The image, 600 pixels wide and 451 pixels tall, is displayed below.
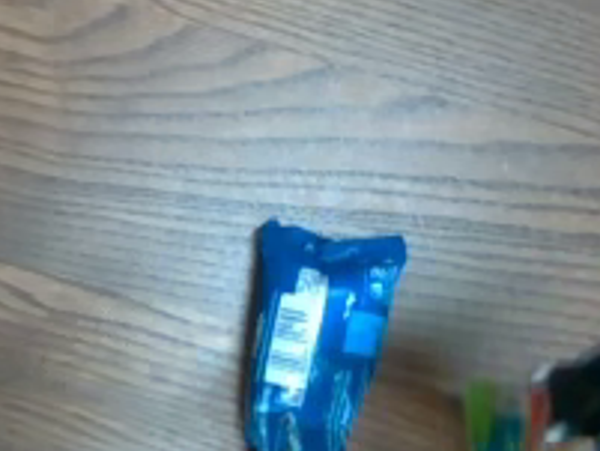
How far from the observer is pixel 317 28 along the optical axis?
1.412 ft

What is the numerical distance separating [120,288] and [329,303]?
0.288ft

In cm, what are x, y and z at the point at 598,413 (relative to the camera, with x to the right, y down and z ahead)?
(8.4, 5.4, 29.6)

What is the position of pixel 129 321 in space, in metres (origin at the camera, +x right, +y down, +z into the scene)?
(-0.073, 0.041, 0.406)

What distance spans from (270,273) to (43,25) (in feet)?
0.468

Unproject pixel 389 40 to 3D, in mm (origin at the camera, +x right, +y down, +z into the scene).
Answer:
(37, -82, 438)

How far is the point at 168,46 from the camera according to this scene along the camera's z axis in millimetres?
415

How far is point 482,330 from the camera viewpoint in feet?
1.449

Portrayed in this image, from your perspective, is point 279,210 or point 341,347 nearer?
point 341,347

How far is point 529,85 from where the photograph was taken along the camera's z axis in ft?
1.481

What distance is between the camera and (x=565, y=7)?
45.7cm

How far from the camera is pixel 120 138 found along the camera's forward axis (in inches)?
16.08

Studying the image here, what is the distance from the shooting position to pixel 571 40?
17.99 inches

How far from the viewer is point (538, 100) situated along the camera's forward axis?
45.2cm

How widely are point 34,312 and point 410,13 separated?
0.689 ft

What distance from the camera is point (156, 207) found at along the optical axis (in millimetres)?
411

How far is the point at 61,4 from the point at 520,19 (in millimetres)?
204

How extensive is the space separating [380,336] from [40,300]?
0.142m
